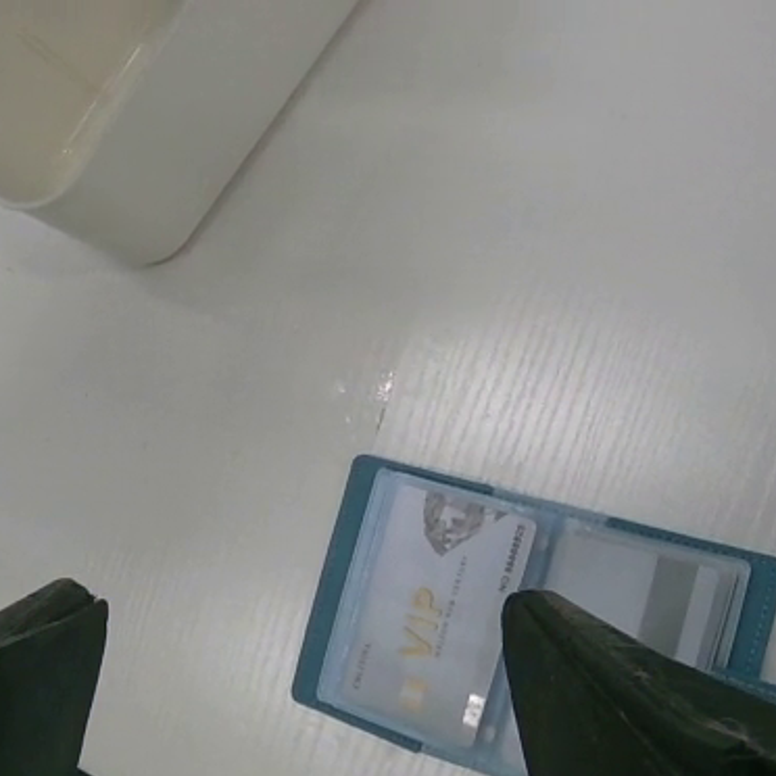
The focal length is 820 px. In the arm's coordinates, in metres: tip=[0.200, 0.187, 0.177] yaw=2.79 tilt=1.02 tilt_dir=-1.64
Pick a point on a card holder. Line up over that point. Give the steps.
Card holder: at (432, 551)
Spot straight below the gripper: (487, 584)
Error right in the image ≈ -0.020 m
Error up in the image ≈ 0.012 m
Image right, in the arm's axes = (cos(yaw), sin(yaw)) = (cos(2.79), sin(2.79)) = (-0.939, 0.344)
Image up, in the arm's axes = (-sin(yaw), cos(yaw)) = (-0.344, -0.939)
Move = error right × image right + error up × image up = -0.020 × (-0.939, 0.344) + 0.012 × (-0.344, -0.939) = (0.015, -0.018) m
Target = tip + move = (0.200, 0.187) + (0.015, -0.018) = (0.215, 0.169) m
Length of the move = √(0.015² + (-0.018)²) = 0.023 m
Lined up to begin with (within 0.02 m)? 0.023 ≥ 0.02, so no
